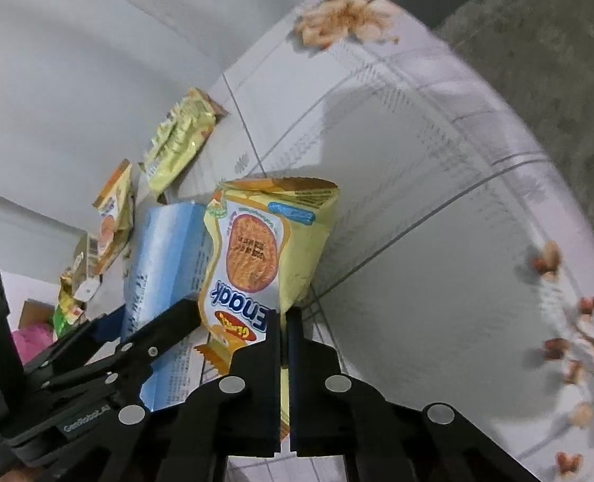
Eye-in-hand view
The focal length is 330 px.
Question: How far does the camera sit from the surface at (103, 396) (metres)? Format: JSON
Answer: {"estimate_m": 0.100}

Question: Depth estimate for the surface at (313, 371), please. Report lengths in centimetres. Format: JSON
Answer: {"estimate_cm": 8.9}

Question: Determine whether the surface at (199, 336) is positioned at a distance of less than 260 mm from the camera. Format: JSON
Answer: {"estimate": true}

